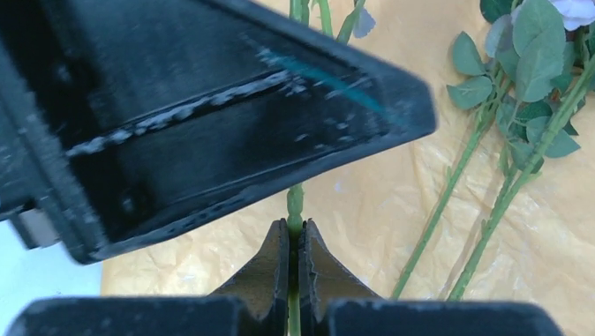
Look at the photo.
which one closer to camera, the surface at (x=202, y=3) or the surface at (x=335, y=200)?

The surface at (x=202, y=3)

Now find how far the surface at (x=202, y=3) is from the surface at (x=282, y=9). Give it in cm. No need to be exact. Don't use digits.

Twenty-eight centimetres

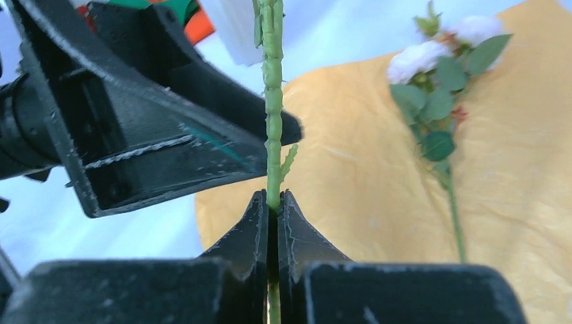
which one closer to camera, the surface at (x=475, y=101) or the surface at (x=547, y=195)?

The surface at (x=547, y=195)

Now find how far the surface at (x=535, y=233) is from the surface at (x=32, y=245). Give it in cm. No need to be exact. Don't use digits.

Sixty-four centimetres

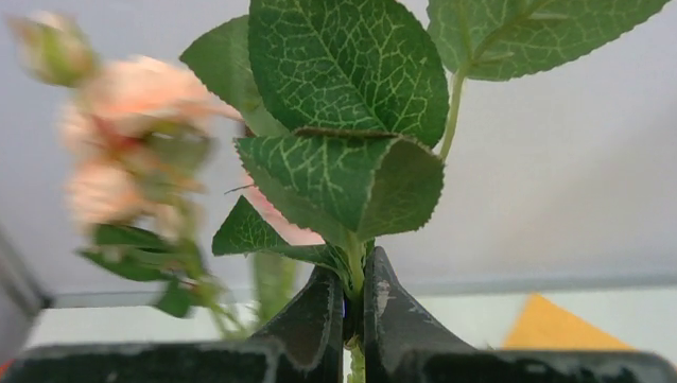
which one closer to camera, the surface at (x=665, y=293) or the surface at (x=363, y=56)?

The surface at (x=363, y=56)

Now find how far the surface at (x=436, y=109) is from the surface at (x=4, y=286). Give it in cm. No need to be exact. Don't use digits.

Sixty-nine centimetres

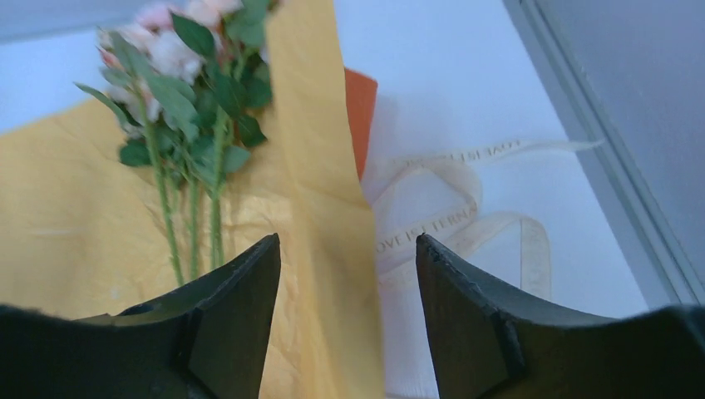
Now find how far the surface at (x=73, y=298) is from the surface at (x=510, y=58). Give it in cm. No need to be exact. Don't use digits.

Fifty-one centimetres

